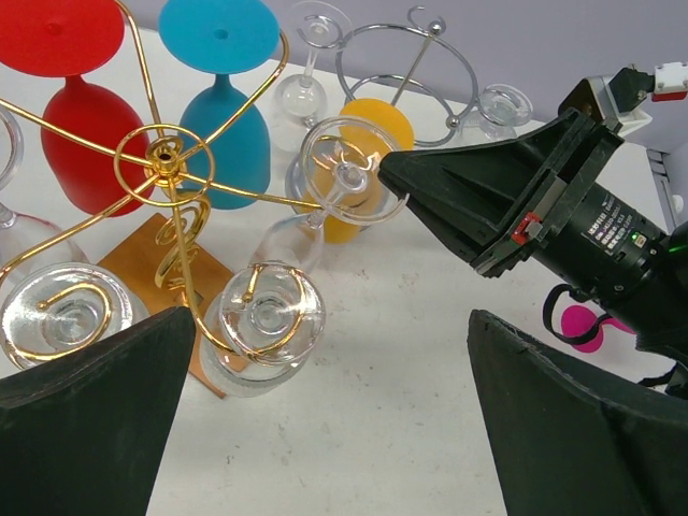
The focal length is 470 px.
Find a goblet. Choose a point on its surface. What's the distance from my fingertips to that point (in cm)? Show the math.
Where the fingertips would meet: pixel (329, 316), depth ≈ 14.9 cm
Goblet: pixel (267, 311), depth ≈ 24.6 cm
Ahead = object depth - fingertip depth = 24.6 - 14.9 = 9.7 cm
Right of the fingertips ≈ -3.6 cm
Down from the fingertips ≈ 0.8 cm
Total distance = sqrt(ahead^2 + right^2 + down^2) = sqrt(9.7^2 + (-3.6)^2 + 0.8^2) = 10.4 cm
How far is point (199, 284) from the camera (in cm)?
56.2
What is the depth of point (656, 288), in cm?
25.3
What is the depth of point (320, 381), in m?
0.575
